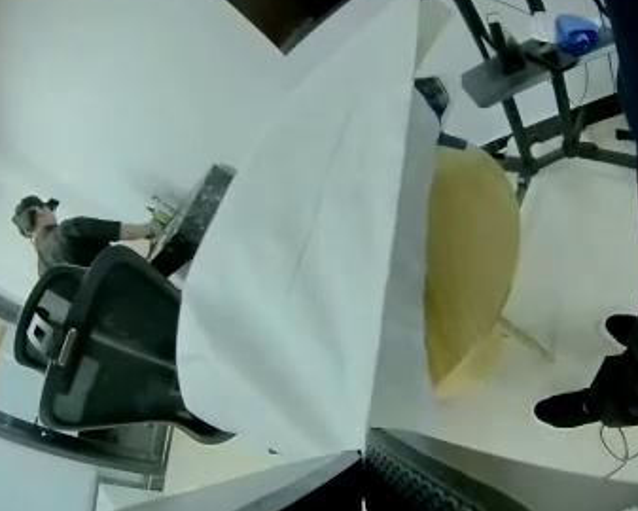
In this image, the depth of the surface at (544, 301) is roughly 78.5 cm.
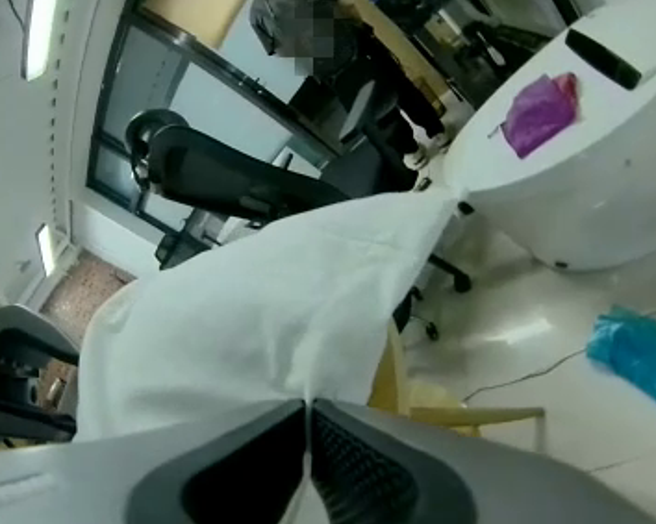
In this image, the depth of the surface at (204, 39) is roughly 198.5 cm.
